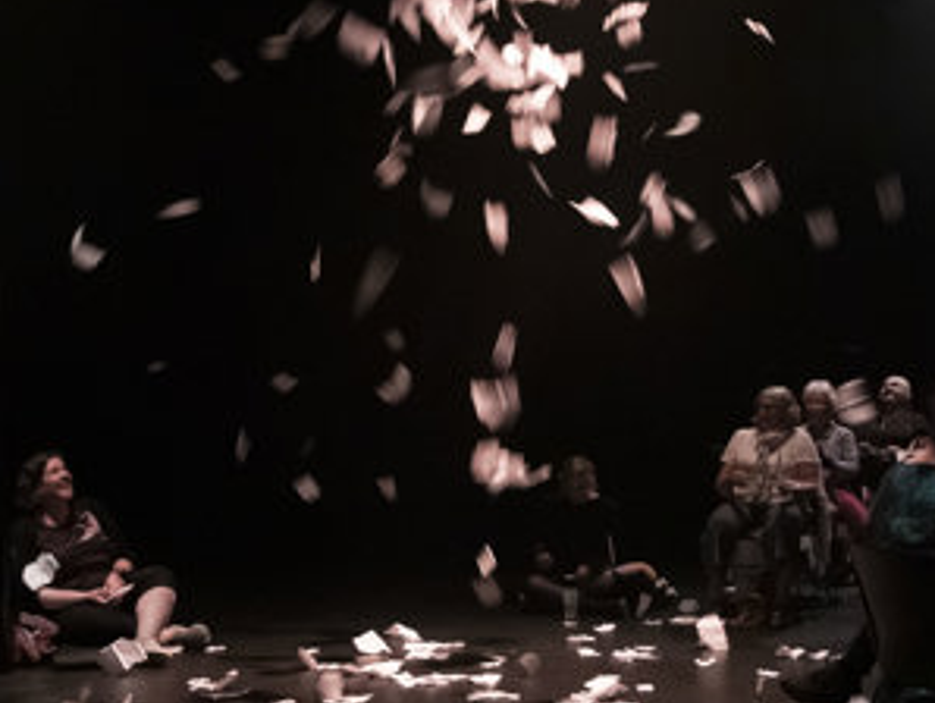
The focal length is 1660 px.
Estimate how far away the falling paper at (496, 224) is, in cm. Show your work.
Opposite edges: (494, 202), (499, 254)
Physical size ≈ 32.2 cm
Apparent size = √((499 − 494)² + (254 − 202)²) = 52 px
Depth = focal length × physical size / apparent size = 1660 × 32.2 / 52 = 1027.9 cm
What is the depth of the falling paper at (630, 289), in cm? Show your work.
Opposite edges: (617, 257), (644, 312)
Physical size ≈ 38.4 cm
Apparent size = √((644 − 617)² + (312 − 257)²) = 61 px
Depth = focal length × physical size / apparent size = 1660 × 38.4 / 61 = 1045.0 cm
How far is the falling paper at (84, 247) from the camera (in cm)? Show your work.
Opposite edges: (71, 236), (99, 268)
Physical size ≈ 23.4 cm
Apparent size = √((99 − 71)² + (268 − 236)²) = 43 px
Depth = focal length × physical size / apparent size = 1660 × 23.4 / 43 = 903.3 cm
